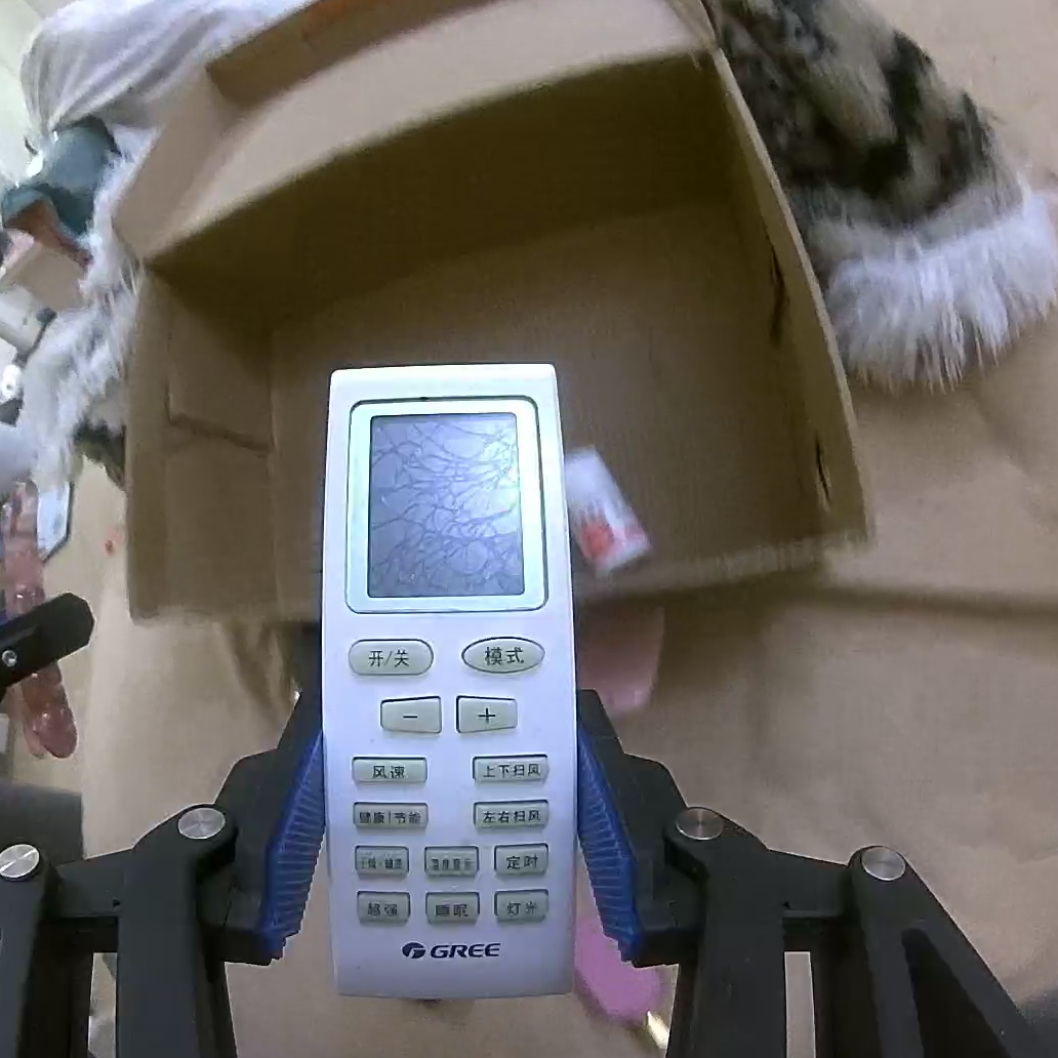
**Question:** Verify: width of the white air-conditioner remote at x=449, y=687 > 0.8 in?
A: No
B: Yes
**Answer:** B

